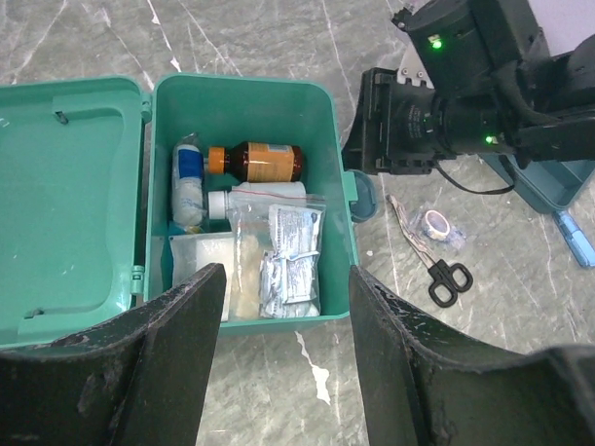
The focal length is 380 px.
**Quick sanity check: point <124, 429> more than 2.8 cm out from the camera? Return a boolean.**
true

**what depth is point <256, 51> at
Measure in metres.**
0.515

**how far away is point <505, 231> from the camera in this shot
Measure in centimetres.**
49.2

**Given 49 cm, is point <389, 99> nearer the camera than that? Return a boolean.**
true

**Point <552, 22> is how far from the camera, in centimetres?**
68.0

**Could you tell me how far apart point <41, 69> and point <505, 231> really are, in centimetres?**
59.9

